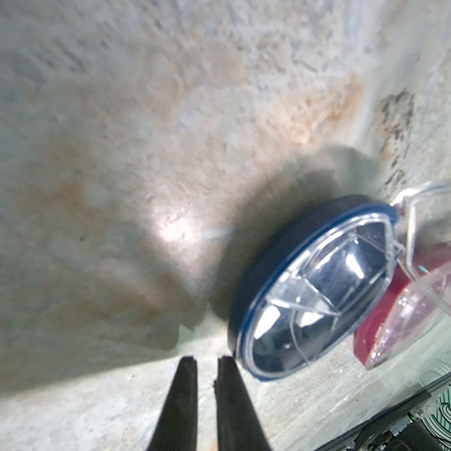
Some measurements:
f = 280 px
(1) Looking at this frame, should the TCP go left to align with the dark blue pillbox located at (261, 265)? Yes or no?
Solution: no
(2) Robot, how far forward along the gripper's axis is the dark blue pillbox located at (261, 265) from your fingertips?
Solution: 10 mm
